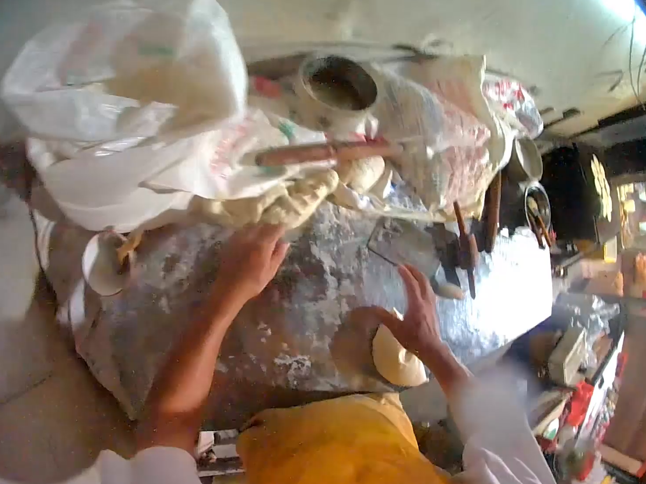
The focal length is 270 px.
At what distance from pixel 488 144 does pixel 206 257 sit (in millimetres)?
677

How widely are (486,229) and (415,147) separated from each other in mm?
321

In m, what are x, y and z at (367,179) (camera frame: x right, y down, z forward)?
(0.093, -0.131, 0.547)

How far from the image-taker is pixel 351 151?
1.672 feet

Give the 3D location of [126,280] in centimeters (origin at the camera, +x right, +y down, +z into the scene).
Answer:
(-38.4, 7.3, 42.3)

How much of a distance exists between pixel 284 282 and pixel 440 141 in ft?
1.489

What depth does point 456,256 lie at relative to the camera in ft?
2.041

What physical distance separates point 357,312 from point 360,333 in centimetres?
5.0

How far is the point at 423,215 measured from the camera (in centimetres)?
61.0

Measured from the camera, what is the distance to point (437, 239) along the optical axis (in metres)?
0.617

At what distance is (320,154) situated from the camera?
48.7 centimetres

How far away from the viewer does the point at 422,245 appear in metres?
0.610

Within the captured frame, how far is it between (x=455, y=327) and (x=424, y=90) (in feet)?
1.866

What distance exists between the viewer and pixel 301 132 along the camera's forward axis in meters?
0.486

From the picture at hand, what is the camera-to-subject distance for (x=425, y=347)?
40.3cm

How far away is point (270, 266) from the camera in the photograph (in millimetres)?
409

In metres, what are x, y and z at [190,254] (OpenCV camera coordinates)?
(-0.270, 0.025, 0.507)

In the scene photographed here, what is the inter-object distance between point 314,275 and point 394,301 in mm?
190
